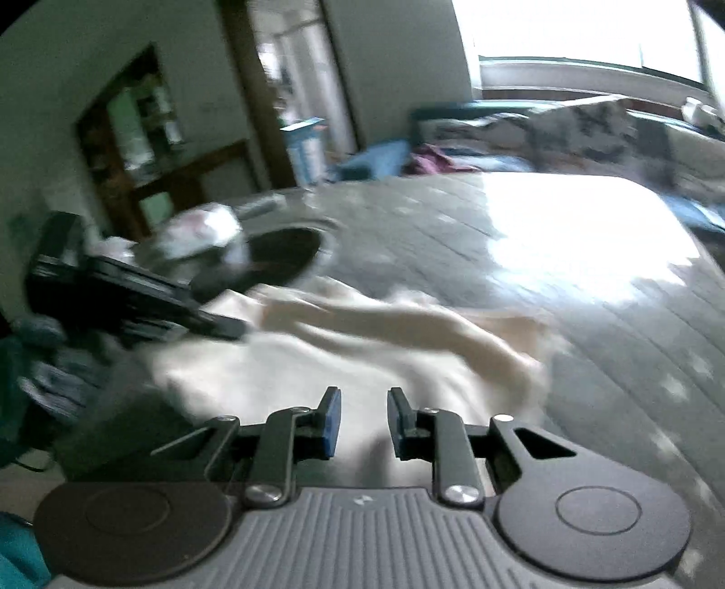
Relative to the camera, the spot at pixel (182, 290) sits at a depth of two hundred one millimetres.
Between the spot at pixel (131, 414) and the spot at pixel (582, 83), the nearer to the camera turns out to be the spot at pixel (131, 414).
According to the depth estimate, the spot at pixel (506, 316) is two hundred twenty millimetres from the camera.
